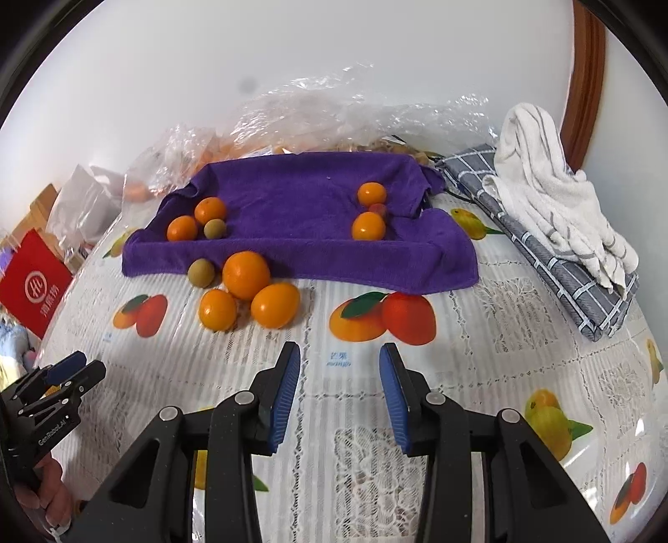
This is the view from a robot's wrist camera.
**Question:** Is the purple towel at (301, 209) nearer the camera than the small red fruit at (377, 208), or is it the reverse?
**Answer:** the small red fruit

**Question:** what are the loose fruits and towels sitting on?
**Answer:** a table with a fruit-print cover

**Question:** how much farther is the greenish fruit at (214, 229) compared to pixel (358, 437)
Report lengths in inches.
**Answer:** 4.6 in

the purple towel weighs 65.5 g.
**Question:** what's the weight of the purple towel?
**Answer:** 65.5 g

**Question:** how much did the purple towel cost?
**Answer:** i can't tell its price from the photo.

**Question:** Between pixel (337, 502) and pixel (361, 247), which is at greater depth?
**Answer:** pixel (361, 247)

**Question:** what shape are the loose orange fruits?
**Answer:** round

